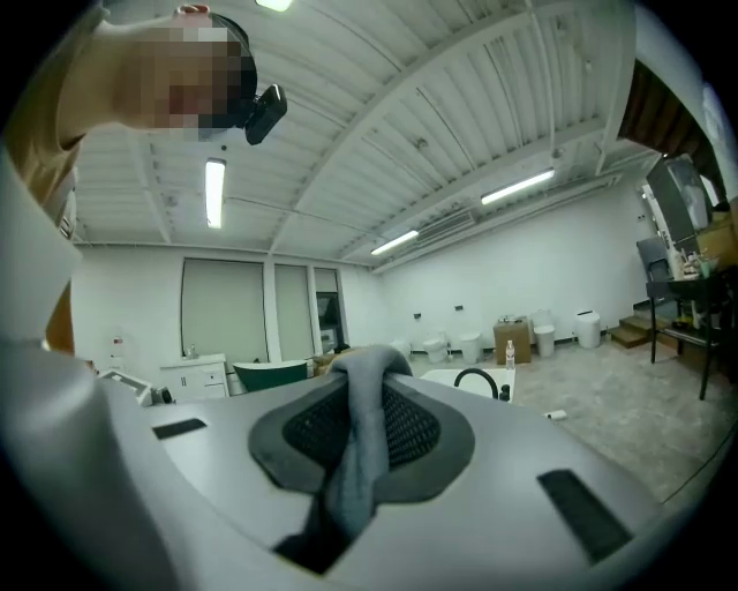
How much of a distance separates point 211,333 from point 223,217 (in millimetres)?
2015

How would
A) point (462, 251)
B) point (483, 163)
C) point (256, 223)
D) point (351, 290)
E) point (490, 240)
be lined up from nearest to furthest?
1. point (483, 163)
2. point (256, 223)
3. point (490, 240)
4. point (462, 251)
5. point (351, 290)

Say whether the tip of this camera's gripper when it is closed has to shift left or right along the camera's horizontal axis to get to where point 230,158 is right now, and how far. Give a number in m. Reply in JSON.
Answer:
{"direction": "left", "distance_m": 1.437}

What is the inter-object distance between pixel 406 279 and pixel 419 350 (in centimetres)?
191.4

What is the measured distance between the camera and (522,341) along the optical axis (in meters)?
2.183

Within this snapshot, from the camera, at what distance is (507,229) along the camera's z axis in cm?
283.8

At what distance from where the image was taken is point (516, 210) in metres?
2.437

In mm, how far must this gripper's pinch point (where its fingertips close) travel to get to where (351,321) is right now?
4328

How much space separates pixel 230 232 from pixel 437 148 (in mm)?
3411

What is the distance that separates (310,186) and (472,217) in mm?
2768

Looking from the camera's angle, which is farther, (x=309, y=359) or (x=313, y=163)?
(x=309, y=359)

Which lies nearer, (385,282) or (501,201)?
(501,201)

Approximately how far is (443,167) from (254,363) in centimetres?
447.3

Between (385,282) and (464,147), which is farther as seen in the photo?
(385,282)

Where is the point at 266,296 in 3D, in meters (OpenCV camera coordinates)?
(-2.014, 0.120, 3.181)

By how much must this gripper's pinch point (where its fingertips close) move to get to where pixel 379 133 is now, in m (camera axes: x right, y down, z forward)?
(0.124, -1.635, 1.303)

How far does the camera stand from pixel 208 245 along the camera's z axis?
7.814 feet

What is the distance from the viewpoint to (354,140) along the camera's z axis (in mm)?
1286

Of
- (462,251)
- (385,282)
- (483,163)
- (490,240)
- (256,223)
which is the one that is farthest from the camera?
(385,282)

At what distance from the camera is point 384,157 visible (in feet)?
5.703

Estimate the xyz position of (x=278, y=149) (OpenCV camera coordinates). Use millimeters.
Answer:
(-914, -1429, 1372)

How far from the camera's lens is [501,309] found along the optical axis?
9.817 feet

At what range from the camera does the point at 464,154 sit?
1.680 m

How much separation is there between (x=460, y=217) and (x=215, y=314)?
4877 millimetres

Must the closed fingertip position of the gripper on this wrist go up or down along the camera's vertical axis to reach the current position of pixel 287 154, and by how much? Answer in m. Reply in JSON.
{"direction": "up", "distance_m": 1.475}

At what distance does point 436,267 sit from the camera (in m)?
4.040

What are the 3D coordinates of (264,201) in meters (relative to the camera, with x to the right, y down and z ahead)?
(-1.435, -1.227, 2.057)
